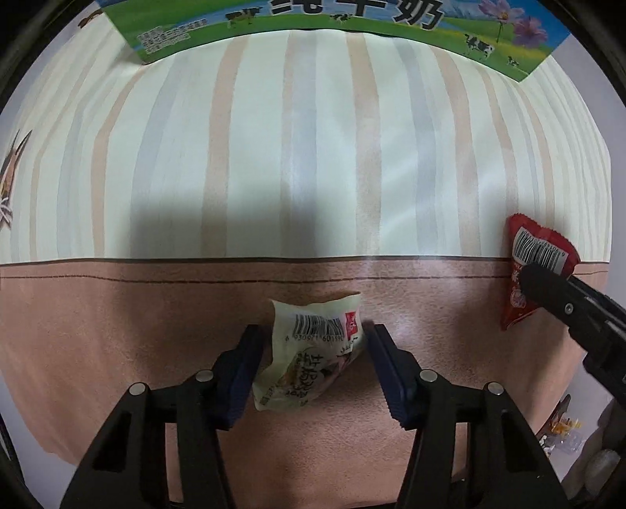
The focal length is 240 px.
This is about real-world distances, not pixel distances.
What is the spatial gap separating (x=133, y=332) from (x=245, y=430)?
84mm

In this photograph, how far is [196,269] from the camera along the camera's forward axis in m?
0.10

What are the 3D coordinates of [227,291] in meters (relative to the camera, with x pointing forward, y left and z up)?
(0.105, 0.042, -0.012)

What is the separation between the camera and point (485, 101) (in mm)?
105

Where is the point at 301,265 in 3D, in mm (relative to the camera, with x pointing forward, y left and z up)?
(107, 7, 0)

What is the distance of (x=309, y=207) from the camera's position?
10.5 centimetres

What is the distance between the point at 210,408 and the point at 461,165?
6.22 inches

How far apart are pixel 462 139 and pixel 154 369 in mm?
219

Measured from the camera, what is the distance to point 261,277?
0.11 metres

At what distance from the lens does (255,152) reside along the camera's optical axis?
4.01 inches

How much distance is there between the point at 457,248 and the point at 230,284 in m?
0.11

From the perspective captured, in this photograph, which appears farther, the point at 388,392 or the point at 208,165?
the point at 208,165

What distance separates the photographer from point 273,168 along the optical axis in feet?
0.34

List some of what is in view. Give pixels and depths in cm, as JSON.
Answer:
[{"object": "cloth", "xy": [313, 165], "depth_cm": 10.4}]

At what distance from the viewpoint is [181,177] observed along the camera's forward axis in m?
0.10

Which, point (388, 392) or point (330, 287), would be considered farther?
point (330, 287)

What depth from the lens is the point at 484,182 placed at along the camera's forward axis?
108mm
